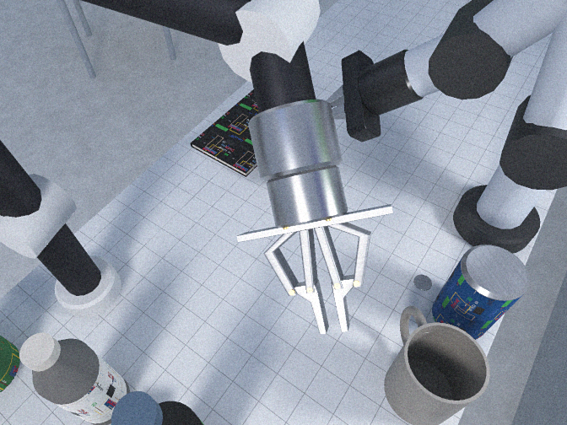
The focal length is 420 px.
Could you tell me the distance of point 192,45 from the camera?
6.649 feet

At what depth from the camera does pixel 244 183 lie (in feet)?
2.280

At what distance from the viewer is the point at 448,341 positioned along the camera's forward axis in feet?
1.510

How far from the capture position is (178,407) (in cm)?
34.4

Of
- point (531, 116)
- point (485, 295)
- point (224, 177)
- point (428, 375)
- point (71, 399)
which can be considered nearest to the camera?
point (71, 399)

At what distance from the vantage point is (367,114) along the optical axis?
0.571 m

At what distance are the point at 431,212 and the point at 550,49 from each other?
0.918 ft

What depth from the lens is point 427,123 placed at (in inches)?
30.50

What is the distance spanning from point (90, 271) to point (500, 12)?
53.8 centimetres

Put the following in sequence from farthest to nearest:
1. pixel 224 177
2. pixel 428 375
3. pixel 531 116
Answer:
1. pixel 224 177
2. pixel 428 375
3. pixel 531 116

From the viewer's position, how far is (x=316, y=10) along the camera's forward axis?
34.8cm

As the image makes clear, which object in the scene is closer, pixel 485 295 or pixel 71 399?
pixel 71 399

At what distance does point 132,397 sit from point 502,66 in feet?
1.531

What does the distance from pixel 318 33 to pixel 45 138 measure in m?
1.257

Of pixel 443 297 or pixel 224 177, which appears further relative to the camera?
pixel 224 177

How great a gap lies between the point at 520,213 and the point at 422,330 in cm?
23.8

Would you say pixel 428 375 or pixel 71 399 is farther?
pixel 428 375

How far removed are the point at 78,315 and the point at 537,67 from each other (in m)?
0.930

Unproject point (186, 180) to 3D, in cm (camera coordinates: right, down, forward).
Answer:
(-16.5, -5.5, 70.1)

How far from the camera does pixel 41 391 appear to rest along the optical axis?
374 mm

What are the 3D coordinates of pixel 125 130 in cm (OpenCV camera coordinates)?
(-64.3, -33.5, 166.8)

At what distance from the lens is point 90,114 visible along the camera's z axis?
1.732 m

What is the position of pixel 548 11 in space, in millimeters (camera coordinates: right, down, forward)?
(235, -180, 399)
